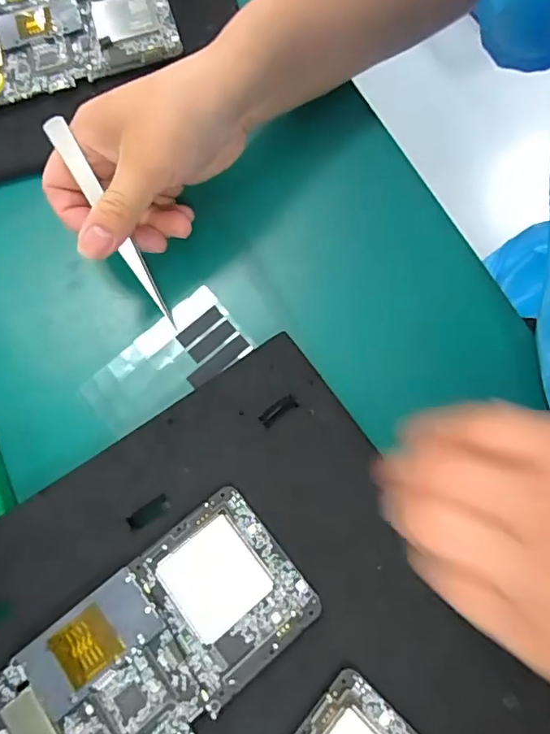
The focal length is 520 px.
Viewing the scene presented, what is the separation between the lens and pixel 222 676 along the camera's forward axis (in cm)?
23.6

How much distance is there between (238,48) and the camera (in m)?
0.25

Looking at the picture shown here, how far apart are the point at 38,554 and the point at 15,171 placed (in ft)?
0.76

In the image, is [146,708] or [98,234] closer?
[146,708]

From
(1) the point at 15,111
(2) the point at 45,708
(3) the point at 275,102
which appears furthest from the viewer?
(1) the point at 15,111

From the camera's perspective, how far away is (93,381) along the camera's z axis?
0.969 ft

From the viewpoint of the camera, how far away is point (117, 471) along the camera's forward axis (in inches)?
10.45

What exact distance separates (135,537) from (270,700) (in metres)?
0.09

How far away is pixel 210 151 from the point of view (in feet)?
0.87

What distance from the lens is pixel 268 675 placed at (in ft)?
0.79

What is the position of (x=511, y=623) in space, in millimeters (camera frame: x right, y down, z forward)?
(73, 80, 168)

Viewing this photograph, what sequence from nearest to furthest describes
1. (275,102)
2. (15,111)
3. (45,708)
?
(45,708), (275,102), (15,111)

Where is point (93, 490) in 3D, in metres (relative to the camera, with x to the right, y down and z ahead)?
(-0.093, 0.062, 0.263)

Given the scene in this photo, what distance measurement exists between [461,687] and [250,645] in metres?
0.10

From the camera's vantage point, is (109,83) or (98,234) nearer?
(98,234)

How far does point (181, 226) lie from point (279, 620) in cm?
20.4

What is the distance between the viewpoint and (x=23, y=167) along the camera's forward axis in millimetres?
320

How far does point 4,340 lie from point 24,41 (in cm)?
20.5

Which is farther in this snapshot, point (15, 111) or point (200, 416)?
point (15, 111)

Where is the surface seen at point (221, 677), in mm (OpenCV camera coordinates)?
(-24, 137, 236)

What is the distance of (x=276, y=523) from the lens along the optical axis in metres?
0.26

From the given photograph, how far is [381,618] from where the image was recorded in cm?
24.9

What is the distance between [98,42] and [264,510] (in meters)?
0.32
